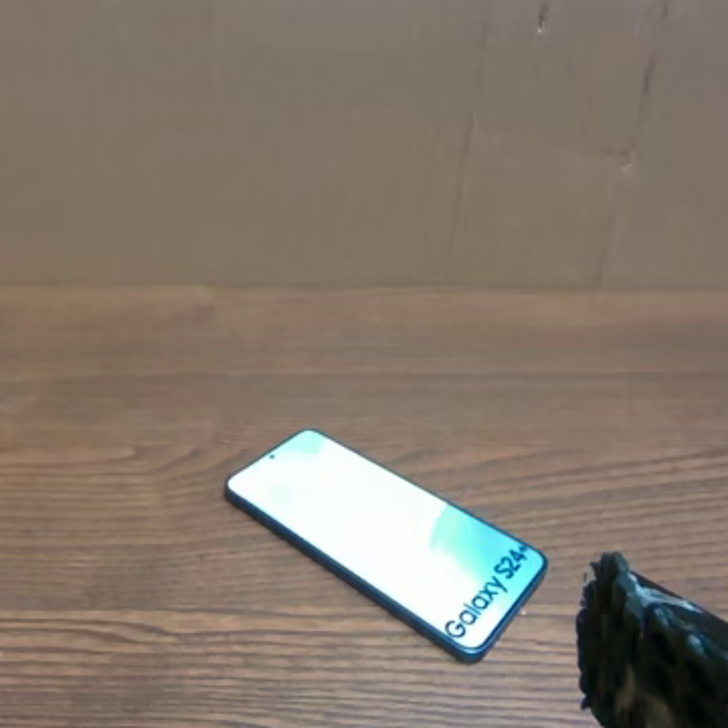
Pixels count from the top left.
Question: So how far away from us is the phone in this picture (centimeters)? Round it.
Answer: 31 cm.

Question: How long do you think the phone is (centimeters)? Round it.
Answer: 16 cm.

